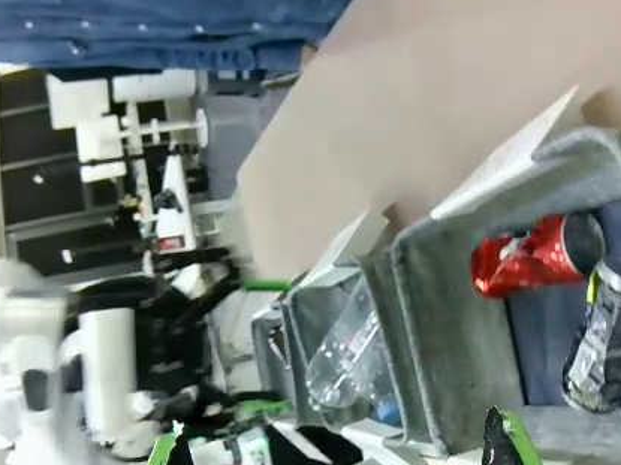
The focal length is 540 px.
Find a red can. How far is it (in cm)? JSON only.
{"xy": [563, 248], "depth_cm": 37.3}
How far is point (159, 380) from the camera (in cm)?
37.9
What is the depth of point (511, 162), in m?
0.341
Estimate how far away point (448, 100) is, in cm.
52.8
